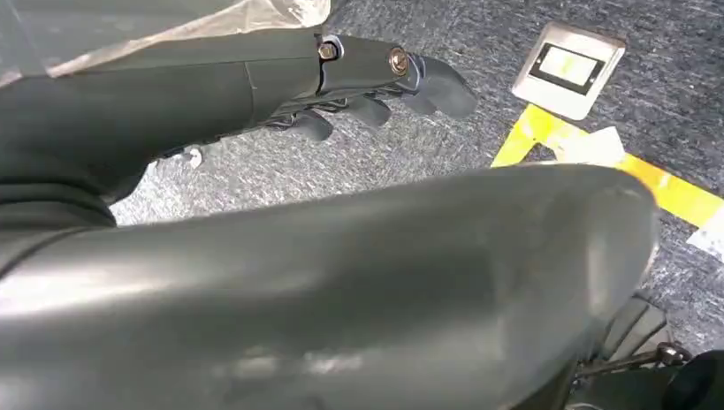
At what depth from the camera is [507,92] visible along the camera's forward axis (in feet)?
1.971

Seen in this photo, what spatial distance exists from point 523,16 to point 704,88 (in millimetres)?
264

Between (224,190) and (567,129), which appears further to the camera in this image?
(224,190)

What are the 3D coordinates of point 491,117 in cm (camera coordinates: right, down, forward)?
(21.1, -14.4, 61.5)

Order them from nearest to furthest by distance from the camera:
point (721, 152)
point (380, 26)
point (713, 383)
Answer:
point (713, 383) < point (721, 152) < point (380, 26)

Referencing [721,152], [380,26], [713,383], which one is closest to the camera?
[713,383]

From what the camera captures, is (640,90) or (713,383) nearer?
(713,383)

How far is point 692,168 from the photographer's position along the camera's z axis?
0.487 meters

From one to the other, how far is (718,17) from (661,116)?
13.2cm

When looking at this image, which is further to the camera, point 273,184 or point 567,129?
point 273,184

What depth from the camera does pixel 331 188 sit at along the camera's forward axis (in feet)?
2.578

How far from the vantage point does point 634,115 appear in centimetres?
51.7

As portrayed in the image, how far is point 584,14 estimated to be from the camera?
0.545 meters

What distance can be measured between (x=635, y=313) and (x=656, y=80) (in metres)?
0.322

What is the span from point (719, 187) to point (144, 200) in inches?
51.08

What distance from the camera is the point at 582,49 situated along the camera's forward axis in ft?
1.796

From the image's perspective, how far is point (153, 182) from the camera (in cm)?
111.4

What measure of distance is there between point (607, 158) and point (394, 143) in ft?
1.126

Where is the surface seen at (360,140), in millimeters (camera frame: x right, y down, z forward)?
(-3, -128, 746)

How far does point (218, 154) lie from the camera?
96.7cm

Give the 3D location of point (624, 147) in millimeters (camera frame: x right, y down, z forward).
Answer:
(371, -82, 524)

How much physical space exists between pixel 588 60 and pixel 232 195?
0.785 metres

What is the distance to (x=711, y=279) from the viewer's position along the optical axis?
48.0 centimetres
